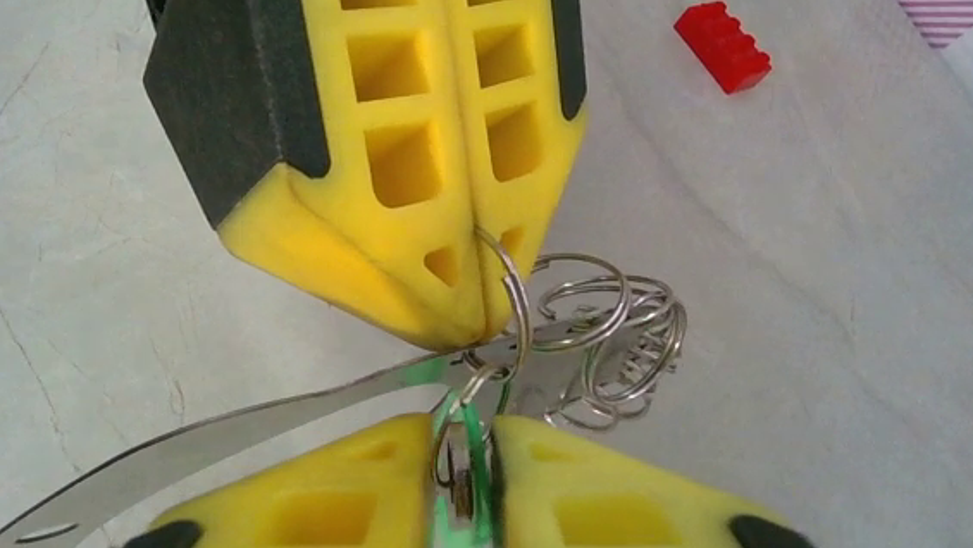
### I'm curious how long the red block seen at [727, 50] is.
Around 6.7 cm long.

